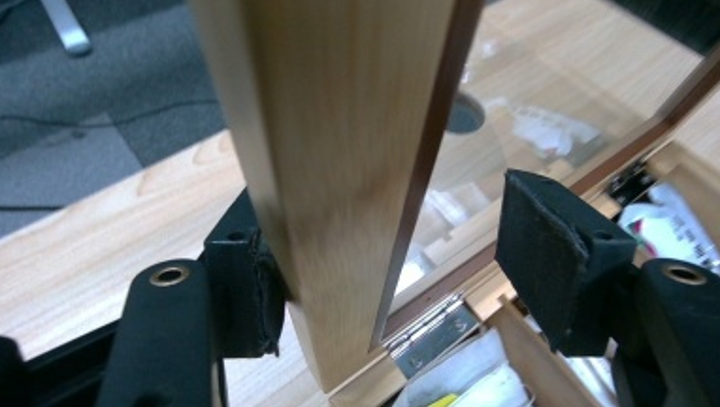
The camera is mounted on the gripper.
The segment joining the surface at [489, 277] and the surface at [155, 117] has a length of 1233 millimeters.
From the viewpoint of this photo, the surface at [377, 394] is 146 millimeters away.
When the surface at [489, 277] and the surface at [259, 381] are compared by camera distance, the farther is the surface at [259, 381].
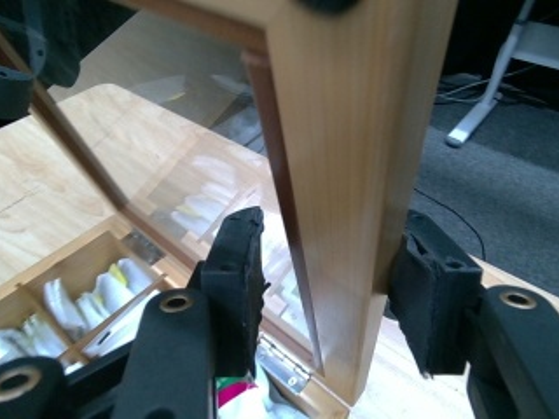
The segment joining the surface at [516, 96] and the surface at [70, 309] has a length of 2097 millimeters.
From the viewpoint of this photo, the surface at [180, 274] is 268 millimeters away.
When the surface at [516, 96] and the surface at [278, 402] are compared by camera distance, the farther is the surface at [516, 96].
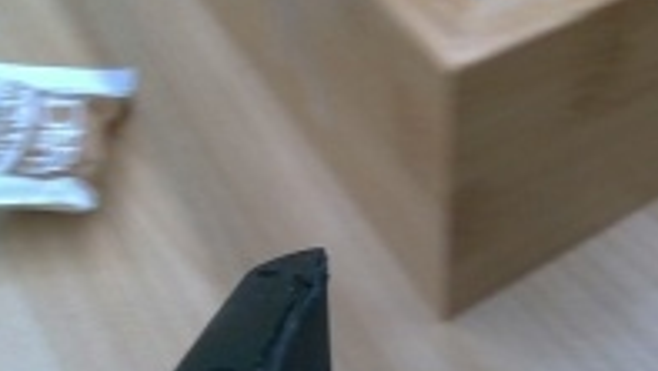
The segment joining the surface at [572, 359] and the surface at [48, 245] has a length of 126 millimeters.
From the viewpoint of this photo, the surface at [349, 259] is 173 millimeters away.
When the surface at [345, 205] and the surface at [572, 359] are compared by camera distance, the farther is the surface at [345, 205].
